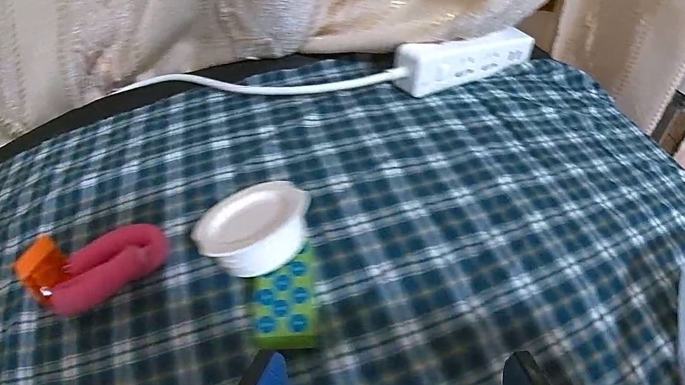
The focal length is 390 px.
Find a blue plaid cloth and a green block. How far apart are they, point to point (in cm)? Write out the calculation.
Blue plaid cloth: pixel (484, 221), depth ≈ 25.0 cm
Green block: pixel (286, 321), depth ≈ 17.8 cm
Offset in the image plane ≈ 12.2 cm
Depth offset = 25.0 - 17.8 = 7.2 cm
Distance = √(offset in the image plane² + depth offset²) = √(12.2² + 7.2²) = 14.2 cm
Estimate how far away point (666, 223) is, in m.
0.27
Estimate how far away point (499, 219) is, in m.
0.25
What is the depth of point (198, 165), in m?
0.26
